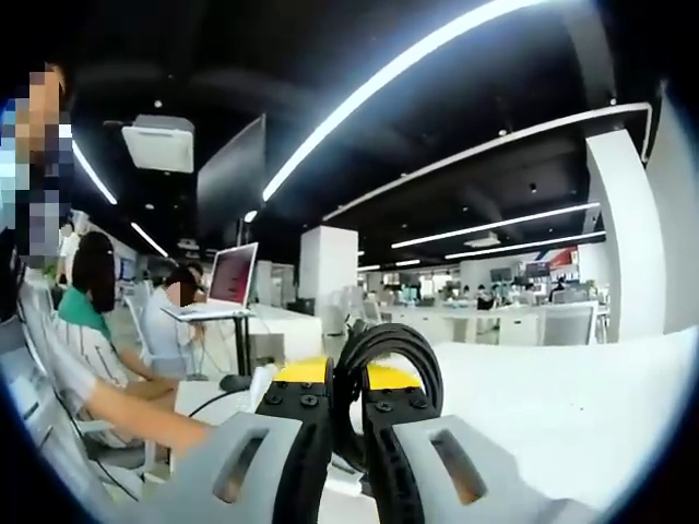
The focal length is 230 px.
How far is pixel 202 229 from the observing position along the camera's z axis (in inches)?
37.36

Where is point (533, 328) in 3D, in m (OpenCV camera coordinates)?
(1.752, 0.632, 1.586)

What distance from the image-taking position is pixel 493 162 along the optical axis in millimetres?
2479

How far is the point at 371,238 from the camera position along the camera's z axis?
5650 mm

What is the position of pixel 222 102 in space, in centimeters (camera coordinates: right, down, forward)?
(-134.9, -171.6, 177.6)

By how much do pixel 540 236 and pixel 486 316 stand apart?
425.8cm

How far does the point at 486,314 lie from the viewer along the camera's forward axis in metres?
2.110

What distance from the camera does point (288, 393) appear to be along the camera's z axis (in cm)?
7.7

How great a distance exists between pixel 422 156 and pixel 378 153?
0.589 meters

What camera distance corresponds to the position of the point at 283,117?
214.8 cm

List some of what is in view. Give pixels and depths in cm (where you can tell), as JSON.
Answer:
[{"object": "laptop", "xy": [233, 280], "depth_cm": 81.3}, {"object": "looped black cable", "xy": [400, 342]}, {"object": "white desk", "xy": [558, 399]}]

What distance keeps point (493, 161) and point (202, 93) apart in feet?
11.867

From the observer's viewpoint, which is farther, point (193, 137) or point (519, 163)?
point (519, 163)

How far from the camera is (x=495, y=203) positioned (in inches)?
139.19

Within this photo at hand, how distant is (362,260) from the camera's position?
18.340 ft

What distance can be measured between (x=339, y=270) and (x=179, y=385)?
4599mm

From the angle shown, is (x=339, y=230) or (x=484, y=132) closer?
(x=484, y=132)

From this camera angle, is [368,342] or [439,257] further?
[439,257]
